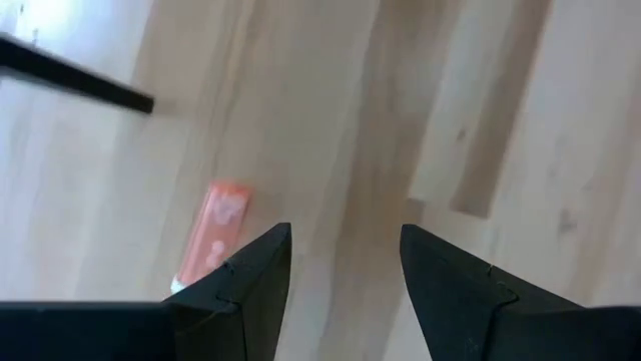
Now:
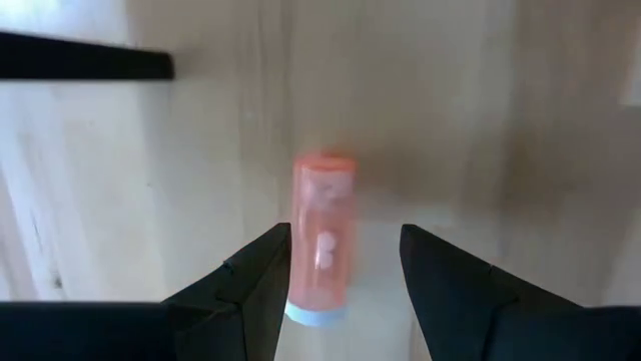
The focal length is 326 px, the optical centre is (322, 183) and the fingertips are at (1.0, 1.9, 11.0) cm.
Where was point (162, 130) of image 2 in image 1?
[128, 147]
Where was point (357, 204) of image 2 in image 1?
[246, 223]
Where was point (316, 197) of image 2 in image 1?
[219, 212]
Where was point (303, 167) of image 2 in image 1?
[216, 188]
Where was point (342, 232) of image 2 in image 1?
[229, 243]
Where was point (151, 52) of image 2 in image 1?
[141, 95]
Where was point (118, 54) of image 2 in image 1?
[116, 89]
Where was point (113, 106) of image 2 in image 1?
[99, 123]
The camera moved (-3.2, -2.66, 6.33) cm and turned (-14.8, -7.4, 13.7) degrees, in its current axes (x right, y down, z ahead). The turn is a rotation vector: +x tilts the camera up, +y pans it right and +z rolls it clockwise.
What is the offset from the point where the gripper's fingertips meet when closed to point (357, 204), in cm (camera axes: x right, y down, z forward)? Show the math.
In image 1: (246, 223)
Lens distortion: small
Corrected for the turn = (246, 223) rotated by (14.8, 7.4, -13.7) degrees = (291, 151)
Shift in x = 291 − 357 = -66 px
Pixels from centre = 291 − 322 = -31 px
Depth = (focal length × move right − pixels from centre × move ahead) / shift = (326 × (-3.2) − (-31) × 6.33) / (-66) = (-1043.2 − (-196.23)) / (-66) = -846.97 / (-66) = 12.8 cm
Right of the camera = (x − centre x) × depth / focal length = (357 − 322) × 12.8 / 326 = 1.4 cm
Down from the camera = (y − centre y) × depth / focal length = (204 − 183) × 12.8 / 326 = 0.8 cm
Offset = (right, down, depth) − fingertips = (1.4, 0.8, 12.8) − (1.0, 1.9, 11.0) = (0.4, -1.1, 1.8) cm
Would the fingertips close on that exact spot? no
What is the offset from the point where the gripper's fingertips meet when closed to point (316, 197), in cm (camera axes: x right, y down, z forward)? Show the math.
In image 1: (219, 212)
Lens distortion: small
Corrected for the turn = (219, 212) rotated by (14.8, 7.4, -13.7) degrees = (263, 146)
Shift in x = 263 − 316 = -53 px
Pixels from centre = 263 − 322 = -59 px
Depth = (focal length × move right − pixels from centre × move ahead) / shift = (326 × (-3.2) − (-59) × 6.33) / (-53) = (-1043.2 − (-373.47)) / (-53) = -669.73 / (-53) = 12.6 cm
Right of the camera = (x − centre x) × depth / focal length = (316 − 322) × 12.6 / 326 = -0.2 cm
Down from the camera = (y − centre y) × depth / focal length = (197 − 183) × 12.6 / 326 = 0.5 cm
Offset = (right, down, depth) − fingertips = (-0.2, 0.5, 12.6) − (1.0, 1.9, 11.0) = (-1.2, -1.4, 1.6) cm
Would the fingertips close on that exact spot? no
